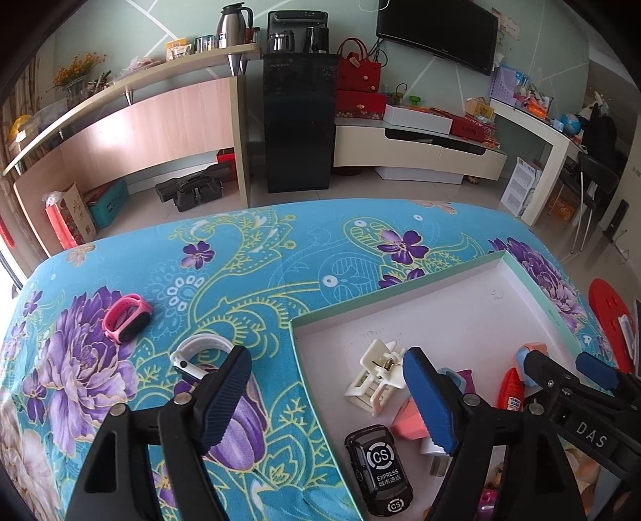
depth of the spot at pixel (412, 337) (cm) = 21.1
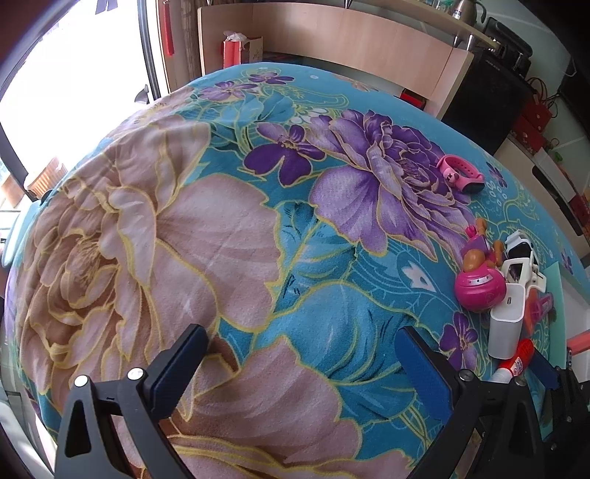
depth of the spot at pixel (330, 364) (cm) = 10.7
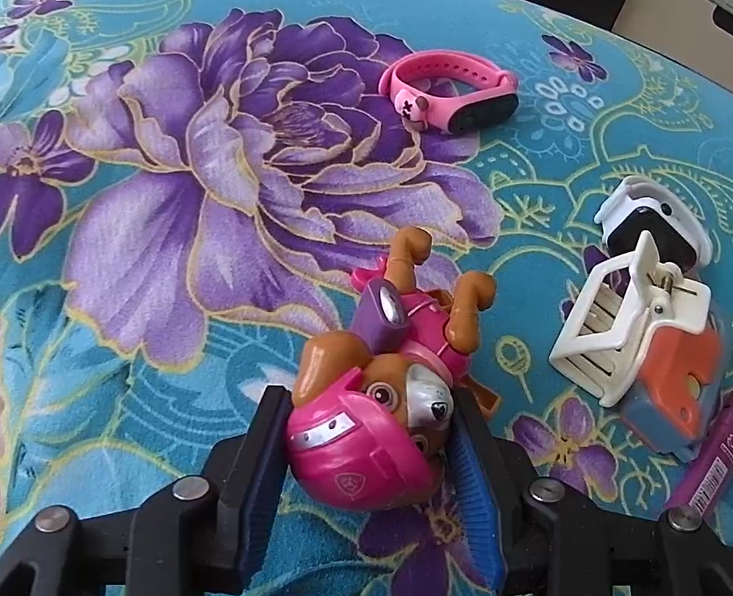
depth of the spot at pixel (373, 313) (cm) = 12.0
